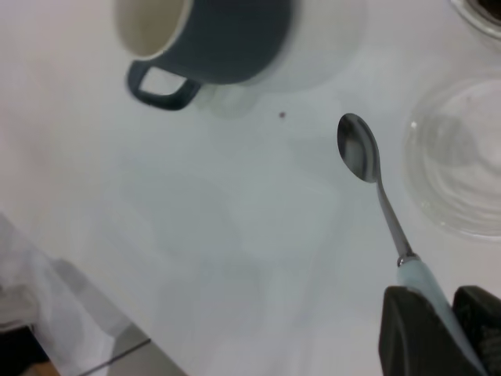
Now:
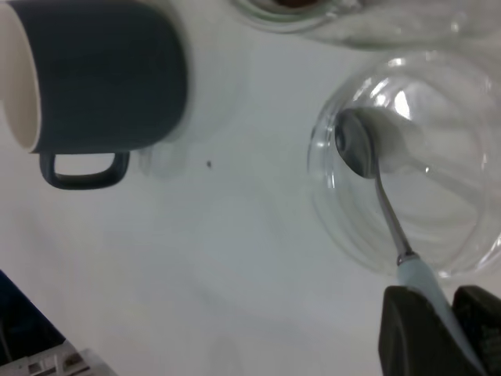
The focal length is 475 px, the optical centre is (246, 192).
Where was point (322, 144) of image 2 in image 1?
[415, 125]
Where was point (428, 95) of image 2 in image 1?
out of view
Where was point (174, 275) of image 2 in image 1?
[205, 204]
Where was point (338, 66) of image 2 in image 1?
[451, 66]
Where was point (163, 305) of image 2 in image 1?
[183, 229]
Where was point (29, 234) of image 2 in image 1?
[17, 134]
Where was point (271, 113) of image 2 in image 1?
[370, 87]
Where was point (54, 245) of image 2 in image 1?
[51, 151]
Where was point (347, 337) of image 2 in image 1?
[382, 279]
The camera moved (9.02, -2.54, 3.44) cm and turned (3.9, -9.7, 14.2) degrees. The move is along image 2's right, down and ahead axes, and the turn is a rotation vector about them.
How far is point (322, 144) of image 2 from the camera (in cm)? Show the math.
In image 1: (415, 125)
Lens distortion: small
With the camera's turn undone = (415, 125) rotated by (-3.9, 9.7, -14.2) degrees = (489, 101)
Shift in x = 489 - 322 = 167 px
Pixels from centre = 489 - 246 = 243 px
Depth = (focal length × move right - pixels from centre × move ahead) / shift = (475 × 9.02 - 243 × 3.44) / 167 = (4284.5 - 835.92) / 167 = 3448.58 / 167 = 20.7 cm
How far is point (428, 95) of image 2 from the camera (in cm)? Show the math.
In image 1: out of view, so can't triangulate
Estimated depth ≈ 16.7 cm
